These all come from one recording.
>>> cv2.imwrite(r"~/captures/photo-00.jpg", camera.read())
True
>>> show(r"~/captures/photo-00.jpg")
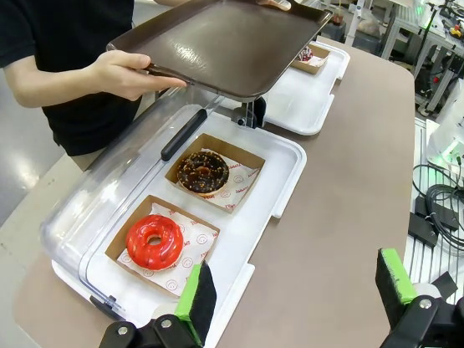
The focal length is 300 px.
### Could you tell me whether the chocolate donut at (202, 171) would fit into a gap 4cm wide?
No.

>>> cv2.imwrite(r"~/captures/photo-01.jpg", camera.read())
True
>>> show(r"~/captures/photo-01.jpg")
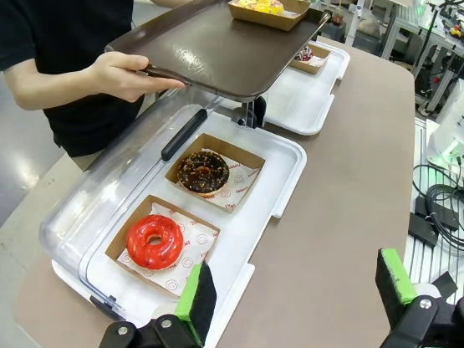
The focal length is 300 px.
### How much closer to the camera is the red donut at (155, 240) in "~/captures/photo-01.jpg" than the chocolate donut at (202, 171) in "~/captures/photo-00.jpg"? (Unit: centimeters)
8.6cm.

